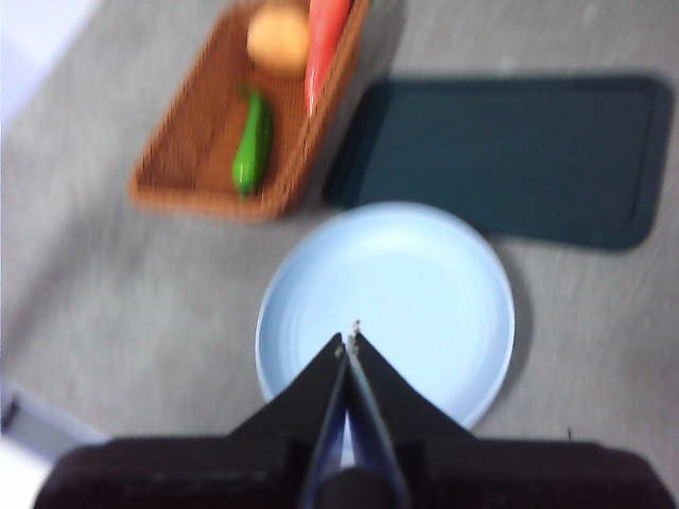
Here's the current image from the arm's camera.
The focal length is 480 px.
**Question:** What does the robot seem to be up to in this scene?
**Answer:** It seems to be getting ready to move things around among the plate, the tray and the basket of vegetables, though no object is being held yet.

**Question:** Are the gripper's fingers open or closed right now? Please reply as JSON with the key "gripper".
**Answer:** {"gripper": "closed"}

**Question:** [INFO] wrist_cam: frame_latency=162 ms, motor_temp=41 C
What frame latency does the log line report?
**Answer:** The log line reports a frame latency of 162 ms.

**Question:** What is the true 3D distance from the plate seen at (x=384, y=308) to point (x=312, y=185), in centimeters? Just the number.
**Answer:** 15.2

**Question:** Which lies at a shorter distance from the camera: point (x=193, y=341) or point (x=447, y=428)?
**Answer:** point (x=447, y=428)

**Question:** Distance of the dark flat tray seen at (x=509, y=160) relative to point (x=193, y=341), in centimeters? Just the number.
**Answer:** 31.8

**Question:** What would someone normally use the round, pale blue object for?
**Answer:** serving or eating food

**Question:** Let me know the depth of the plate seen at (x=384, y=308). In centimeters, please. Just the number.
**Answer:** 38.3

